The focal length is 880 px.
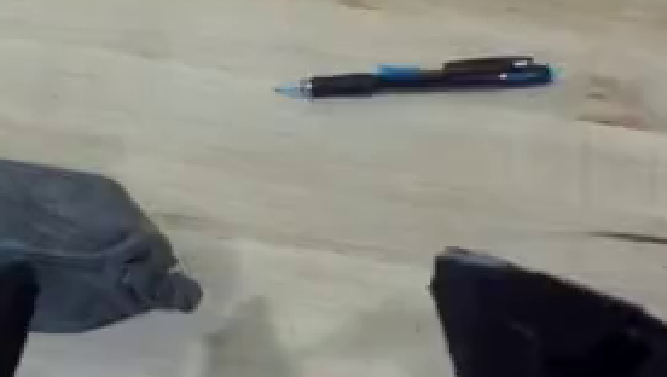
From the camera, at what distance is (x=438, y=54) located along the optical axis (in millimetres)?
493

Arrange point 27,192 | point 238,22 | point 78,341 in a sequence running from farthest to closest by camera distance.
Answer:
point 238,22 → point 78,341 → point 27,192

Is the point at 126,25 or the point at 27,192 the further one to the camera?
the point at 126,25

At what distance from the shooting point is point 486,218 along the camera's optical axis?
0.480 meters

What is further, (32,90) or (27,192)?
(32,90)

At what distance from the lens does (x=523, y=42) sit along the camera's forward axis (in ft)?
1.629

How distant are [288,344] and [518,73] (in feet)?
0.616

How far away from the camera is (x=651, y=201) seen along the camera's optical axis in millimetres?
486

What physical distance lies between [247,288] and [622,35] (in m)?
0.243

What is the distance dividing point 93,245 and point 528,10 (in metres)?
0.268

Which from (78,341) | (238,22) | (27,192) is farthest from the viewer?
(238,22)

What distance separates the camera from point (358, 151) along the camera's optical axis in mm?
482

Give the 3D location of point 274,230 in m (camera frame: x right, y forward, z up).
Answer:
(-0.032, 0.473, -0.023)

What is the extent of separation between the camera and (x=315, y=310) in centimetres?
46.7

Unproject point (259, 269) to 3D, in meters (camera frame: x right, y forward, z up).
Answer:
(-0.040, 0.469, -0.043)

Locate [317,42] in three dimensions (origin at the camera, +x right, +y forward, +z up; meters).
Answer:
(-0.010, 0.491, 0.080)

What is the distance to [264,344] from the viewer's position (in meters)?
0.462

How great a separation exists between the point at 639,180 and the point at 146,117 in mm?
264

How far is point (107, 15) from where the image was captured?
48.7 centimetres

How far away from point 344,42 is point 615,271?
0.187 meters

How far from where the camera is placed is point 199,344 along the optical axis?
0.460m

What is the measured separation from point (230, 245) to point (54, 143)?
113 mm

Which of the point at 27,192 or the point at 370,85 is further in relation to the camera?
the point at 370,85
